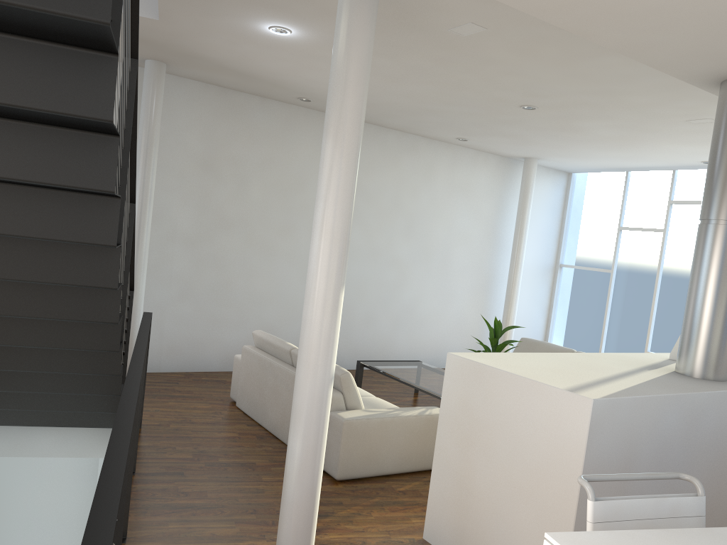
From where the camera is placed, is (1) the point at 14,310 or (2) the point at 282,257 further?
(2) the point at 282,257

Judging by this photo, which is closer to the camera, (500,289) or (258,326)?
(258,326)

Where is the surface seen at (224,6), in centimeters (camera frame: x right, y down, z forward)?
(-72, -147, 328)

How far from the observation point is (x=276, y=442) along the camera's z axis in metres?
3.84

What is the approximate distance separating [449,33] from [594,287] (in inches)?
189

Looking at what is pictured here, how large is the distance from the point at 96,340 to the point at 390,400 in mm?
2917

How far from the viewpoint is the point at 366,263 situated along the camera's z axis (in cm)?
621

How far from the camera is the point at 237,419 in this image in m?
4.20

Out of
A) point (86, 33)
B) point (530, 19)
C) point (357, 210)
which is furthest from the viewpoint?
point (357, 210)

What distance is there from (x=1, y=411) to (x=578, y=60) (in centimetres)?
377

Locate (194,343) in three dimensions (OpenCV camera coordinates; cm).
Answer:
(-144, 47, 536)

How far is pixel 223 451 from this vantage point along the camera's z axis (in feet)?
11.7

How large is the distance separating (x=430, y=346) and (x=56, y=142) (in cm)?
540

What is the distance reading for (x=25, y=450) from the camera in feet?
12.6

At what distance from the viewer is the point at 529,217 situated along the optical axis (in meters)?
6.95

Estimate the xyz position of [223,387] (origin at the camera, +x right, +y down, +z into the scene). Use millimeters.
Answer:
(-1114, 780, 5002)

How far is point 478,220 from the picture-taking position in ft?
22.8

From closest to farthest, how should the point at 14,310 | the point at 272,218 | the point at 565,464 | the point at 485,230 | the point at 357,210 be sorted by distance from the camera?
the point at 565,464 < the point at 14,310 < the point at 272,218 < the point at 357,210 < the point at 485,230

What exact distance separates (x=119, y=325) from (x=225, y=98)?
302cm

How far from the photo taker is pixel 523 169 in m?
6.93

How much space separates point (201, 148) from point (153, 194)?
0.68m

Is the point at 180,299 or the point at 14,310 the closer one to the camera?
the point at 14,310

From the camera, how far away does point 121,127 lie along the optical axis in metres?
2.24
